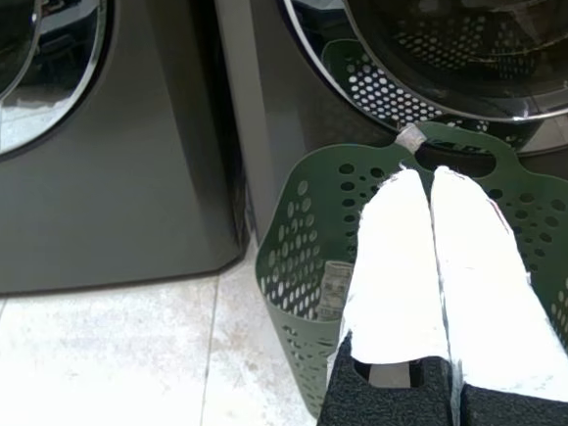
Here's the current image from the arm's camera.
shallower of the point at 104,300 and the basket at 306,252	The basket at 306,252.
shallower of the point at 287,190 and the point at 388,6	The point at 388,6.
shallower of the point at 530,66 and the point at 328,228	The point at 530,66.
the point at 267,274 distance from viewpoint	72.7 cm.
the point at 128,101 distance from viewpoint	79.9 cm.
